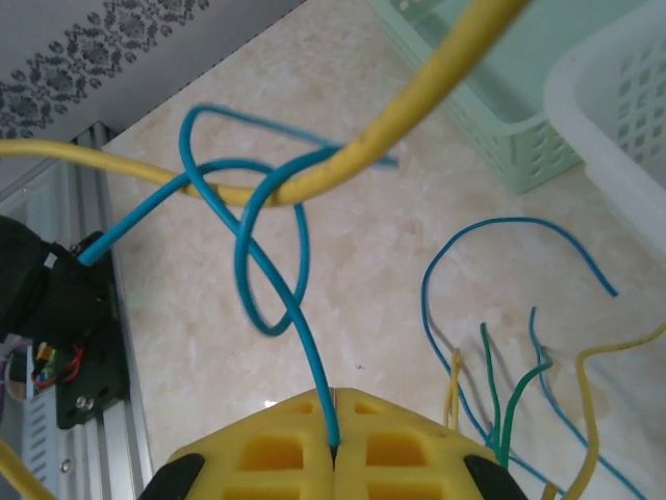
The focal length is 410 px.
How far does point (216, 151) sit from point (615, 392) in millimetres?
402

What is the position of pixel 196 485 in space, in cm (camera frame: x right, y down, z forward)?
(-1.9, 3.2, 5.6)

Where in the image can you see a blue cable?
(312,359)

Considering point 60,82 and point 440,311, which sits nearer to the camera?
point 440,311

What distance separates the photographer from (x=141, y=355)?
0.356 meters

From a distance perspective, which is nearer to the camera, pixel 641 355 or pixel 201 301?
pixel 641 355

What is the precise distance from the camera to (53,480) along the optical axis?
331mm

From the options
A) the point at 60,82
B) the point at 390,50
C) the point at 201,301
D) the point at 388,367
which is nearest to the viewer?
the point at 388,367

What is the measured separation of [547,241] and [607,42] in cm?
12.0

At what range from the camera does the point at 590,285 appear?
0.248m

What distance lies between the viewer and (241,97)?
47.0 centimetres

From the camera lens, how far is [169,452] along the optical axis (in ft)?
0.998

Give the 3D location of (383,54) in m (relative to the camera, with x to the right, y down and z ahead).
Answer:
(0.051, -0.201, 0.410)

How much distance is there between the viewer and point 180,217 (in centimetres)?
41.7

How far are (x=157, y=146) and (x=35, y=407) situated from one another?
0.302 metres

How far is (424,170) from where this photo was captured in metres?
0.331

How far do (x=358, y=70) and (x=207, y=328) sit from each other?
290mm

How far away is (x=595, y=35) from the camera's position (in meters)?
0.198
